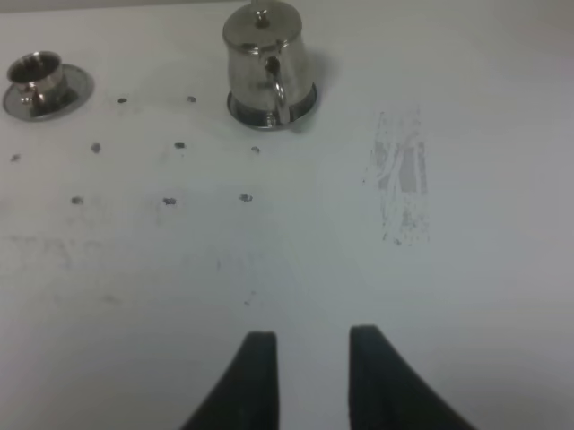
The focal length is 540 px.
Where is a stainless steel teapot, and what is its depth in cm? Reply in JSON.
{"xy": [273, 91], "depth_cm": 50.2}
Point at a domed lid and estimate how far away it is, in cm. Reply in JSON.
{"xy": [262, 26], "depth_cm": 48.4}
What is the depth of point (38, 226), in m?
0.494
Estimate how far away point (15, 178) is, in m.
0.535
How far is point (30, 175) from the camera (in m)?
0.537
